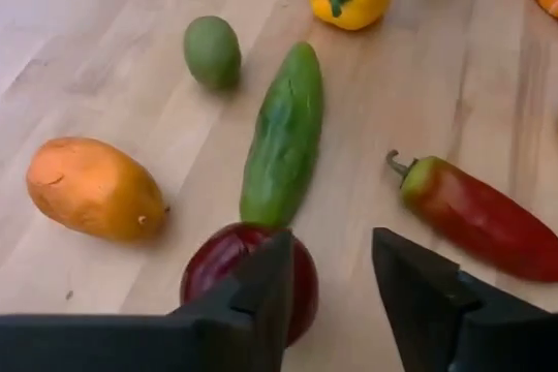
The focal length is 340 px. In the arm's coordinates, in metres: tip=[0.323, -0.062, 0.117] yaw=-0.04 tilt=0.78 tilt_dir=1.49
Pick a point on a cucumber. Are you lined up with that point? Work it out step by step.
Cucumber: at (283, 151)
Spot straight below the gripper: (316, 278)
Gap right in the image ~ -0.017 m
Gap up in the image ~ 0.086 m
Image right, in the arm's axes = (cos(yaw), sin(yaw)) = (cos(-0.04), sin(-0.04)) = (0.999, -0.040)
Image up, in the arm's axes = (-sin(yaw), cos(yaw)) = (0.040, 0.999)
Move = gap right * image right + gap up * image up = -0.017 * (0.999, -0.040) + 0.086 * (0.040, 0.999) = (-0.014, 0.087) m
Goal = tip + move = (0.323, -0.062) + (-0.014, 0.087) = (0.309, 0.025) m
Length of the move = sqrt((-0.014)**2 + 0.087**2) = 0.088 m
Lined up (within 0.02 m)? 0.088 >= 0.02, so no
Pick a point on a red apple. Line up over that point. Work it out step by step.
Red apple: at (238, 239)
Spot straight below the gripper: (316, 278)
Gap right in the image ~ -0.038 m
Gap up in the image ~ 0.017 m
Image right, in the arm's axes = (cos(yaw), sin(yaw)) = (cos(-0.04), sin(-0.04)) = (0.999, -0.040)
Image up, in the arm's axes = (-sin(yaw), cos(yaw)) = (0.040, 0.999)
Move = gap right * image right + gap up * image up = -0.038 * (0.999, -0.040) + 0.017 * (0.040, 0.999) = (-0.037, 0.019) m
Goal = tip + move = (0.323, -0.062) + (-0.037, 0.019) = (0.286, -0.043) m
Length of the move = sqrt((-0.037)**2 + 0.019**2) = 0.042 m
Lined up before moving (within 0.02 m)? 0.042 >= 0.02, so no
